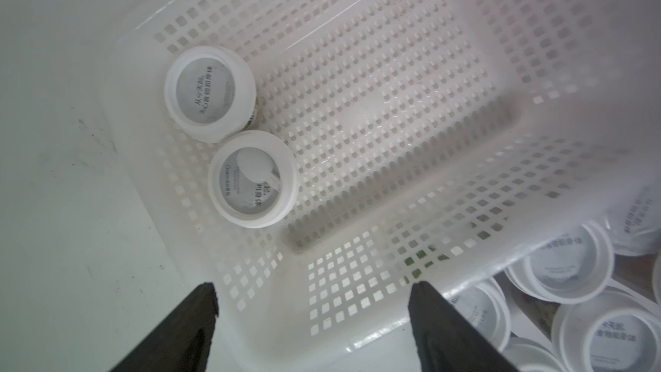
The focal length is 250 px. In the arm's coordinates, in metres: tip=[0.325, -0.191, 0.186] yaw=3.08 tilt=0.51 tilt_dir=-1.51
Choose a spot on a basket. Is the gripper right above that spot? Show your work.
Basket: at (348, 343)
Going straight down, the gripper lands at: (325, 208)
Offset right in the picture ~ 0.017 m
Offset up in the picture ~ -0.067 m
Picture right, in the arm's axes = (cos(yaw), sin(yaw)) = (cos(3.08), sin(3.08)) = (-0.998, 0.062)
Picture up, in the arm's axes = (-sin(yaw), cos(yaw)) = (-0.062, -0.998)
Move = offset right * picture right + offset up * picture up = 0.017 * (-0.998, 0.062) + (-0.067) * (-0.062, -0.998) = (-0.013, 0.068) m
New position = tip + move = (0.325, -0.191) + (-0.013, 0.068) = (0.312, -0.123) m
Length of the move = sqrt((-0.013)**2 + 0.068**2) = 0.069 m
Lined up (within 0.02 m)? 0.069 >= 0.02, so no
